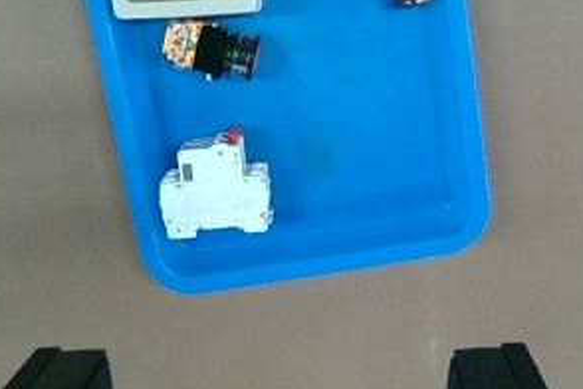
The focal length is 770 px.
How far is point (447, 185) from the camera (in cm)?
60.0
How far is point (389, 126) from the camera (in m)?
0.591
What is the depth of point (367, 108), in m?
0.588
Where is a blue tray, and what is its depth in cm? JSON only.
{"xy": [355, 108], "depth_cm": 58.8}
